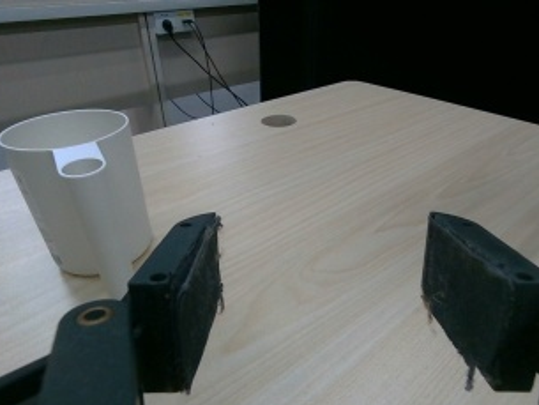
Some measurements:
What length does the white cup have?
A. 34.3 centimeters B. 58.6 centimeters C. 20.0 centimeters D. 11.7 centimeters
D. 11.7 centimeters
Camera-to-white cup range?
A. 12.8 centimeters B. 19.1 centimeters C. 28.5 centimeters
B. 19.1 centimeters
